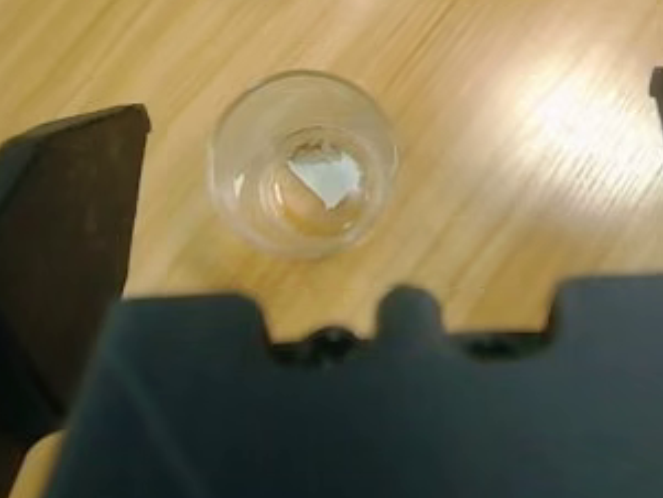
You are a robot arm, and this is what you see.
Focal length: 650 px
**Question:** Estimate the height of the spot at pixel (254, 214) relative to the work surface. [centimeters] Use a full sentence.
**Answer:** Relative to the work surface, the height of the spot at pixel (254, 214) is 0.0 cm.

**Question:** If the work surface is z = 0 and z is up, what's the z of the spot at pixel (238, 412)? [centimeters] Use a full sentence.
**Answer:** The spot at pixel (238, 412) is 26.8 cm above the work surface.

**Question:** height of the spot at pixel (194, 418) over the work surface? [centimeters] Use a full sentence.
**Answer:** Measured up from the work surface, the spot at pixel (194, 418) is at 26.8 cm.

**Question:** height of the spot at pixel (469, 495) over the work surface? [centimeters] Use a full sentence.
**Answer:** Measured up from the work surface, the spot at pixel (469, 495) is at 27.3 cm.

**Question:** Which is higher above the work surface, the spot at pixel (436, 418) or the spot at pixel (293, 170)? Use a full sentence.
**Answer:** The one that's higher is the spot at pixel (436, 418).

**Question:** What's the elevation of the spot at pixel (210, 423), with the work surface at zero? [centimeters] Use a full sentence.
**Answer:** The spot at pixel (210, 423) is 26.8 cm above the work surface.

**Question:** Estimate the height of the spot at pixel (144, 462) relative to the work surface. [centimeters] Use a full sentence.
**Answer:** Measured up from the work surface, the spot at pixel (144, 462) is at 27.0 cm.

